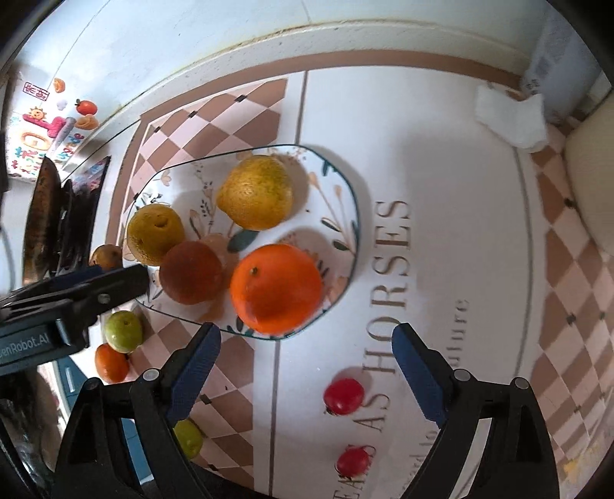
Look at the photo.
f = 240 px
Compute the norm of the vector from the bright orange at [276, 288] to the point at [370, 116].
7.1 inches
Compute the norm of the vector from the brownish apple at [105, 256] to the floral plate at [341, 199].
11.4 inches
Compute the norm of the vector from the dark orange fruit at [192, 272] to the point at [450, 293].
7.9 inches
